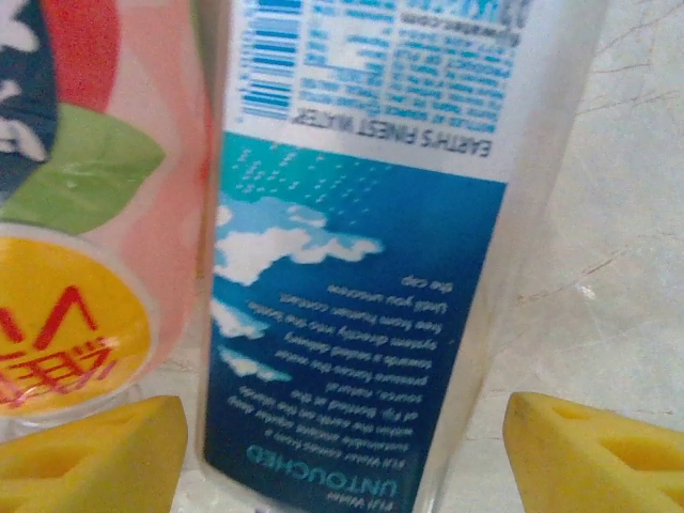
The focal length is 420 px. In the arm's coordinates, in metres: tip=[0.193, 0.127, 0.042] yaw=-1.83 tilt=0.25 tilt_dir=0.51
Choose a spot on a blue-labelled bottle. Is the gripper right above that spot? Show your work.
Blue-labelled bottle: at (364, 268)
Where the gripper would land: (343, 416)
Offset right in the picture ≈ 0.008 m
Offset up in the picture ≈ 0.041 m
Picture right, in the arm's axes = (cos(yaw), sin(yaw)) = (cos(-1.83), sin(-1.83)) = (-0.256, -0.967)
Picture up, in the arm's axes = (-sin(yaw), cos(yaw)) = (0.967, -0.256)
Move = offset right × picture right + offset up × picture up = 0.008 × (-0.256, -0.967) + 0.041 × (0.967, -0.256) = (0.038, -0.018) m
New position = tip + move = (0.193, 0.127) + (0.038, -0.018) = (0.231, 0.109) m
Length of the move = √(0.038² + (-0.018)²) = 0.042 m
Lined up (within 0.02 m)? 0.042 ≥ 0.02, so no
